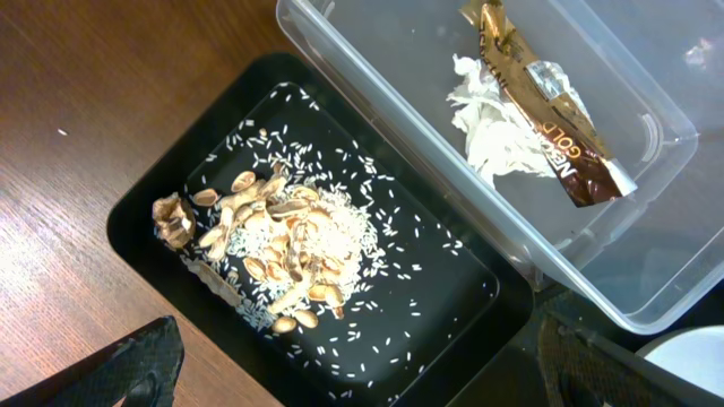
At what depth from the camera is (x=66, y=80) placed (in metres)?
0.29

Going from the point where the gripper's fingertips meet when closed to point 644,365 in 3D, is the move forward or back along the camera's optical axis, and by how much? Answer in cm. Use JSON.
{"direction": "back", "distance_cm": 3.0}

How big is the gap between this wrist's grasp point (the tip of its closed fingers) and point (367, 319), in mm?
213

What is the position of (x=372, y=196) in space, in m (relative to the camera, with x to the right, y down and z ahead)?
(0.007, -0.007, 0.297)

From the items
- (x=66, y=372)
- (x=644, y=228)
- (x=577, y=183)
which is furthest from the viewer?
(x=644, y=228)

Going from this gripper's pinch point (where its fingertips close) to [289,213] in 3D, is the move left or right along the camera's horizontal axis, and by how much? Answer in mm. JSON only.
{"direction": "left", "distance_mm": 58}

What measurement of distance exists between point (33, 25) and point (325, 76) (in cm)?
23.6

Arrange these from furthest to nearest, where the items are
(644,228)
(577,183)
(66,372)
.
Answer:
(644,228) → (577,183) → (66,372)

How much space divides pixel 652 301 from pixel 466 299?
0.13 meters

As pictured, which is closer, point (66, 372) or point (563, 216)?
point (66, 372)

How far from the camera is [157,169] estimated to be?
25.9 cm

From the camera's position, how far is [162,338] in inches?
3.39

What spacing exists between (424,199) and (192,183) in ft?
0.61

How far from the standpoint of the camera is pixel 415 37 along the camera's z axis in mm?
297

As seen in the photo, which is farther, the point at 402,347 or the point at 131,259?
the point at 402,347

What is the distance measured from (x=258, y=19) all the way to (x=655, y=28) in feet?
0.98

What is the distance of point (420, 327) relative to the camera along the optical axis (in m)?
0.30

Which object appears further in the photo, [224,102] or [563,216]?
[563,216]

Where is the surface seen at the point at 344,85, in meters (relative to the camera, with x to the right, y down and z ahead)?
(-0.015, -0.094, 0.288)

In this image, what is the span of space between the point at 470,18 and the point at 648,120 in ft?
0.57

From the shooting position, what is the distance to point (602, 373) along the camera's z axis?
2.78 inches

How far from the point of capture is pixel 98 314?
295mm

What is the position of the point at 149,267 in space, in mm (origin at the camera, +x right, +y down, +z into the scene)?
(-158, 46, 270)

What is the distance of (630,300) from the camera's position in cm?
21.8

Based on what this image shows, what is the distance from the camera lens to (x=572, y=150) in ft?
0.79

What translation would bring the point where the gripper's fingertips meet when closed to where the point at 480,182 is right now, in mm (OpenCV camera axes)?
(65, -46, 107)
